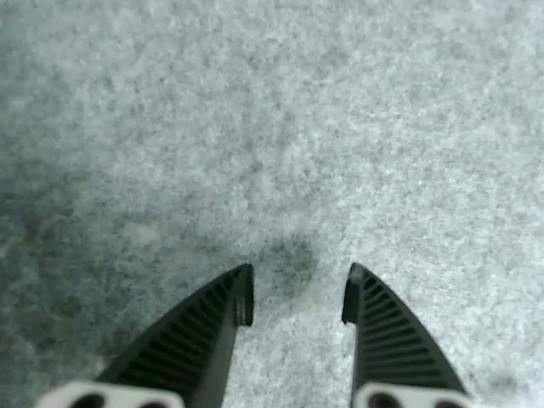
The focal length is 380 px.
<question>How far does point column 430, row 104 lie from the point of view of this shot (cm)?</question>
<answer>15 centimetres</answer>
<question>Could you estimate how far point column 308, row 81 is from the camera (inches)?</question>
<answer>6 inches</answer>
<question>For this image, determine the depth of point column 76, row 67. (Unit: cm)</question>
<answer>13 centimetres</answer>
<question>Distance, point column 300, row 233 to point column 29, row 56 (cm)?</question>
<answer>11 centimetres</answer>
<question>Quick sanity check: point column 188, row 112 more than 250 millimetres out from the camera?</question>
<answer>no</answer>
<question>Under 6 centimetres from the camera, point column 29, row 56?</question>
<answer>no</answer>
